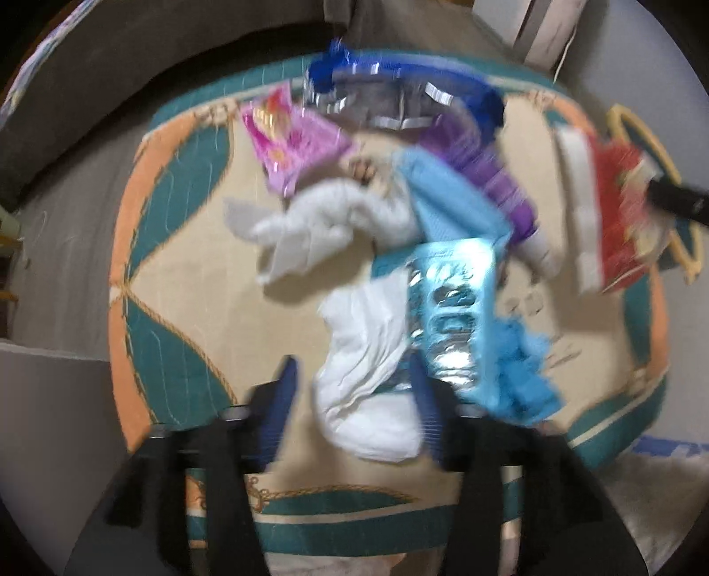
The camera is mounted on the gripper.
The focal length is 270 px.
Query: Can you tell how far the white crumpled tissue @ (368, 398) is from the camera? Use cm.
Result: 12.5 centimeters
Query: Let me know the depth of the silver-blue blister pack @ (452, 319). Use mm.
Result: 125 millimeters
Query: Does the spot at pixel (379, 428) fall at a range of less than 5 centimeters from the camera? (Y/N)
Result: N
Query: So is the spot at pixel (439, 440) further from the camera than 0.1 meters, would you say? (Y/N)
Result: N
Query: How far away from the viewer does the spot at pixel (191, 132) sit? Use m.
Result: 0.179 meters
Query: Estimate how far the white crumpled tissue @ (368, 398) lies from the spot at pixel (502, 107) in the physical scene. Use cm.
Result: 20.9 centimeters
